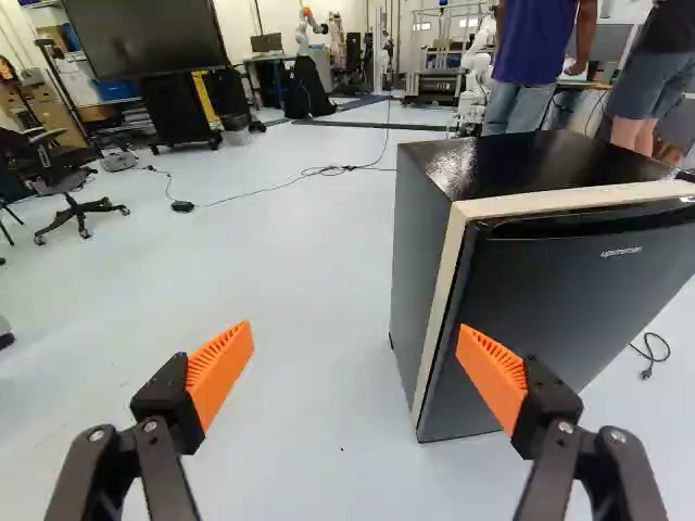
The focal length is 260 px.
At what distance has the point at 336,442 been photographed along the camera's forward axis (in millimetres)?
824

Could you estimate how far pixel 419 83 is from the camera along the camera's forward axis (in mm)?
5361

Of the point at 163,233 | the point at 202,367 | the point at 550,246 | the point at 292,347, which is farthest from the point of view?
the point at 163,233

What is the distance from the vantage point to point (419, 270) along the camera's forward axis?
1.934 feet

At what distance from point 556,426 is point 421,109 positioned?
6.359m

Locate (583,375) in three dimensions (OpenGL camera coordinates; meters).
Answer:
(0.574, -0.265, -0.649)

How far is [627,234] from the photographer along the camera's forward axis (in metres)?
0.359

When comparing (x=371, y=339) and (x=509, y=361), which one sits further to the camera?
(x=371, y=339)

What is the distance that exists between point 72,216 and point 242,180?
1.427 m

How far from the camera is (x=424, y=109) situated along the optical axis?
5321 mm

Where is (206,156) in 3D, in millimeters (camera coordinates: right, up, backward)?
(-2025, 1536, -3496)

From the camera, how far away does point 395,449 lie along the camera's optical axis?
803mm

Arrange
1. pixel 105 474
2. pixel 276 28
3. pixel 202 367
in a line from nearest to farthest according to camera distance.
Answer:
pixel 105 474 < pixel 202 367 < pixel 276 28

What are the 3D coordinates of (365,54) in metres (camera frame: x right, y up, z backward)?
(0.213, 5.531, -6.604)

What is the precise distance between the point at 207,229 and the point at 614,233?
7.166ft

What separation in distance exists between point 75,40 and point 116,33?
3.409 feet

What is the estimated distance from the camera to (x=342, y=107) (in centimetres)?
582.7

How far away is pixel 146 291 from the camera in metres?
1.433

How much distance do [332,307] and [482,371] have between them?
1.149m

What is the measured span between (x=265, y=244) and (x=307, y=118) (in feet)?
14.744

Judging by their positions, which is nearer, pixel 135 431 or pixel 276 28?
pixel 135 431

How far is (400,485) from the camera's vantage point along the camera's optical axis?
0.734 m

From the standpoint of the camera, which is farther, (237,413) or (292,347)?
(292,347)
